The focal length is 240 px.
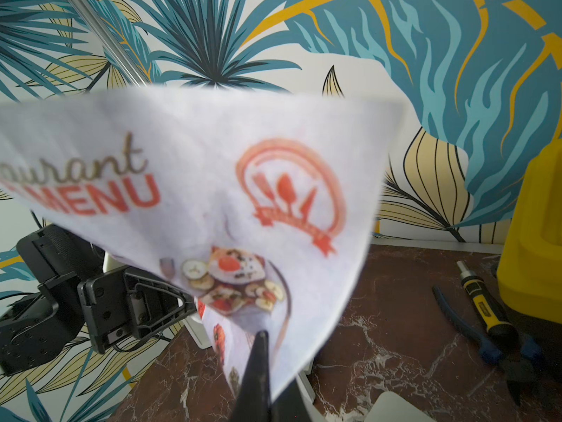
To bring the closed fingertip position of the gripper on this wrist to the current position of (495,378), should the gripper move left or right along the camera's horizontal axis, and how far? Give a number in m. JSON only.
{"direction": "right", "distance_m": 0.246}

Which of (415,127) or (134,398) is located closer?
(415,127)

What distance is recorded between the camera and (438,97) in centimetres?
33.4

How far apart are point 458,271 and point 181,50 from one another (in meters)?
0.717

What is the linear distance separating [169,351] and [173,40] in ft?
2.550

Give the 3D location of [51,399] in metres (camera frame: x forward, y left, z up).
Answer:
(0.586, 0.600, -0.458)

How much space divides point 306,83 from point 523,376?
1.505ft

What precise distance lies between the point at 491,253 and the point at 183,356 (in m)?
0.699

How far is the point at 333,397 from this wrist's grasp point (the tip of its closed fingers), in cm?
34.5

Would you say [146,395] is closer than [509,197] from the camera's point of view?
No

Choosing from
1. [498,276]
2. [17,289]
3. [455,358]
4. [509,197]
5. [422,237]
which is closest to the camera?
[498,276]

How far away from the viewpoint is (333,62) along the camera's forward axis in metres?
0.383

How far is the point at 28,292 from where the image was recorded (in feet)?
1.850

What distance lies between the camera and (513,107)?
0.299 meters

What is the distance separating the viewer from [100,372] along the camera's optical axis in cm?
65.3

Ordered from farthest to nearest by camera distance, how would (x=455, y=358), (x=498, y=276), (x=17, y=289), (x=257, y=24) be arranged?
(x=17, y=289), (x=257, y=24), (x=455, y=358), (x=498, y=276)

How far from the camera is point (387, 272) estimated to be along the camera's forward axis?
46.8cm

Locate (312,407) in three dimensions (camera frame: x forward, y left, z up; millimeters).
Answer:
(362, -45, -274)

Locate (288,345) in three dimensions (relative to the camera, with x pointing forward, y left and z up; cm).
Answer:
(8.6, -0.2, -4.5)

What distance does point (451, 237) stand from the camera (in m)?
0.459

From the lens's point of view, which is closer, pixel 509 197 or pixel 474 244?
pixel 509 197

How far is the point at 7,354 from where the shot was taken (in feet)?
0.796

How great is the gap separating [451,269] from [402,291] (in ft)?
0.270

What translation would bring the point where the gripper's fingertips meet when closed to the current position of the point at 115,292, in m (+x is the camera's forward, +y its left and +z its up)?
(0.114, 0.148, -0.020)

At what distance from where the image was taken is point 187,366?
1.915 ft

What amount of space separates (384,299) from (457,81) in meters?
0.322

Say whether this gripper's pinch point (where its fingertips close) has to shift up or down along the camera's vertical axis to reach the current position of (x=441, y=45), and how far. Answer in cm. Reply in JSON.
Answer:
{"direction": "up", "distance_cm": 23.8}
